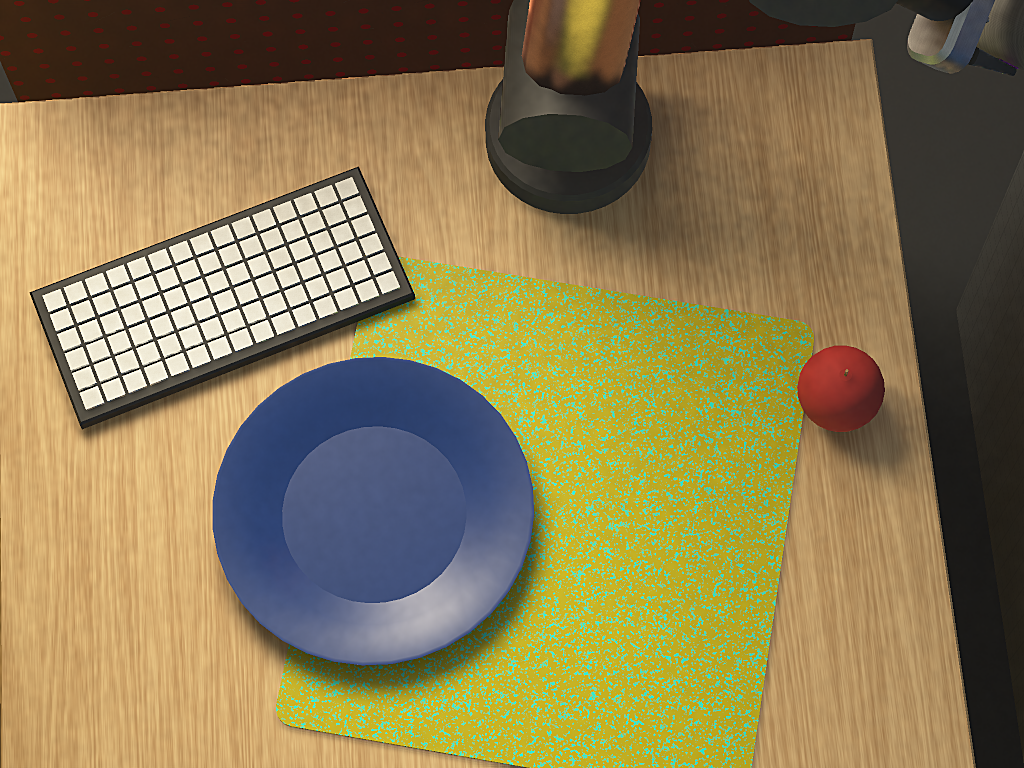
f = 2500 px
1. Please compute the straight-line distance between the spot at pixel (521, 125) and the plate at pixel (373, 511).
0.34 m
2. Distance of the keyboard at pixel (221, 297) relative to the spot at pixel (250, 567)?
0.24 m
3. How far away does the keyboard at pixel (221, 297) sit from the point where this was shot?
2.11 m
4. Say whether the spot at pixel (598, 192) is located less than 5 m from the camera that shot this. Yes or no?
Yes
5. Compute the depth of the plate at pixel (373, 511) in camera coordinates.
2.06 m
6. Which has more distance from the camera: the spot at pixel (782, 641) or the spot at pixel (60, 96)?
The spot at pixel (60, 96)
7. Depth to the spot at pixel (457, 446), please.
2.07 m
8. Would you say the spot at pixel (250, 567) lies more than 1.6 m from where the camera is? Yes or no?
Yes
